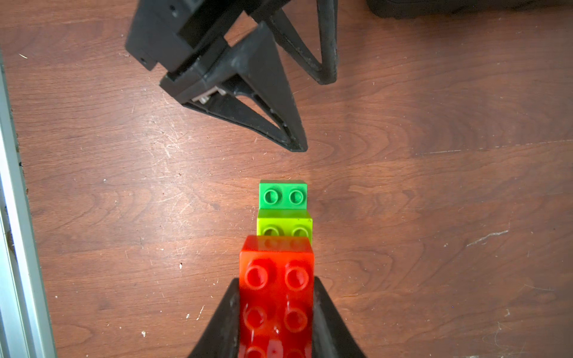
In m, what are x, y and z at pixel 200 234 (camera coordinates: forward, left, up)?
(0.230, 0.088, -0.063)

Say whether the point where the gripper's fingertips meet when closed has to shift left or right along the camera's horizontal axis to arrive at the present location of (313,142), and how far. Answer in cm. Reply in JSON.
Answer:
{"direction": "right", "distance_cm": 4.0}

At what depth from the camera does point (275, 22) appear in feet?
0.47

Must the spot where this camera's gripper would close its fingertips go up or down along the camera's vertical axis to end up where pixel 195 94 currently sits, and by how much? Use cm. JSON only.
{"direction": "up", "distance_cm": 9.1}

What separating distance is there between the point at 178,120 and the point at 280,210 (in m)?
0.17

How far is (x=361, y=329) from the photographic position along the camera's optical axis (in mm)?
248

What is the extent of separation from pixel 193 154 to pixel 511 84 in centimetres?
36.2

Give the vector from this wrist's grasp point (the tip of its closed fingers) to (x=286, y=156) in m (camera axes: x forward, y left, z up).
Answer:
(0.128, -0.010, 0.070)

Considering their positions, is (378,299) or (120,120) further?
(378,299)

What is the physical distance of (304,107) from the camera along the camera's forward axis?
21.9 cm

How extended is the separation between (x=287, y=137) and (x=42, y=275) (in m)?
0.32

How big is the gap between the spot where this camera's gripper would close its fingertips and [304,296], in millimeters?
18

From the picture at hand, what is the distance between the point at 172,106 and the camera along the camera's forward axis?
0.706 feet

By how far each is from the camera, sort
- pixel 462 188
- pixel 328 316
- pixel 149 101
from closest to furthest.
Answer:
1. pixel 328 316
2. pixel 149 101
3. pixel 462 188

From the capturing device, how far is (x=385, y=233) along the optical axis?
9.31 inches

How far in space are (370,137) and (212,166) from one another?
0.587 ft

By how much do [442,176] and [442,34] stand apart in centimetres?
14.4

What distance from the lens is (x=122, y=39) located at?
207mm

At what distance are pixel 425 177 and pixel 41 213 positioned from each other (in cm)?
43.5

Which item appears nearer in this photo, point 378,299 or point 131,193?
point 131,193

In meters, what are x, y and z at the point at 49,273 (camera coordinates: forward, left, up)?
(0.229, 0.260, -0.105)

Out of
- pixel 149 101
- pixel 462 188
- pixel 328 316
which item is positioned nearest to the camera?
pixel 328 316

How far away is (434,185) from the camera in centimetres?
23.3

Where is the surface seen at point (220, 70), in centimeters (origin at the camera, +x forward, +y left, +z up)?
(9.1, 2.5, 4.4)

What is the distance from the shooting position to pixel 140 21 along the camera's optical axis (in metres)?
0.08

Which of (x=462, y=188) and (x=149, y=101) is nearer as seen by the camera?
(x=149, y=101)

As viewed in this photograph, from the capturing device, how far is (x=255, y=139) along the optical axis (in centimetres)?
22.1
